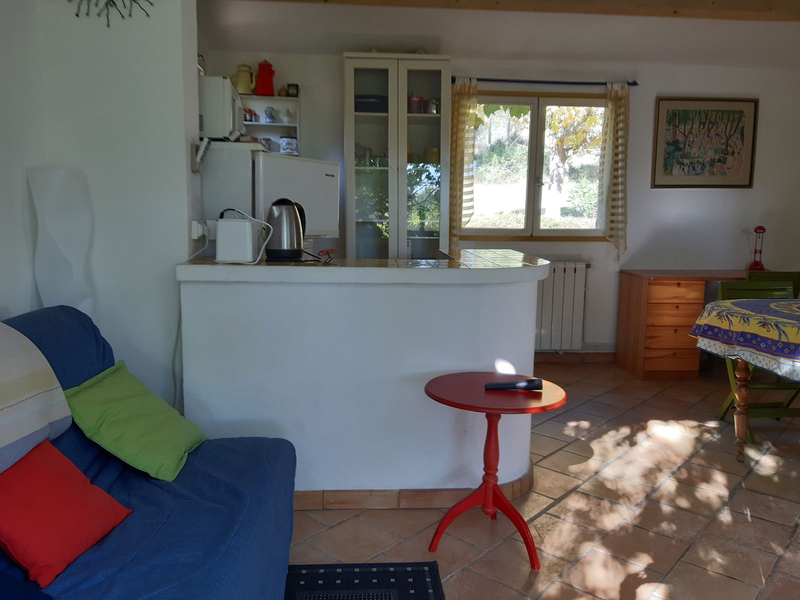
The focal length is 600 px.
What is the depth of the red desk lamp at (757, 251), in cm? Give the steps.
Opposite edges: (758, 225), (756, 271)
Actual size ≈ 35.6 cm
Size in the image = √((758 − 756)² + (271 − 225)²) = 46 px
Depth = focal length × actual size ÷ size in the image = 600 × 35.6 ÷ 46 = 464.3 cm
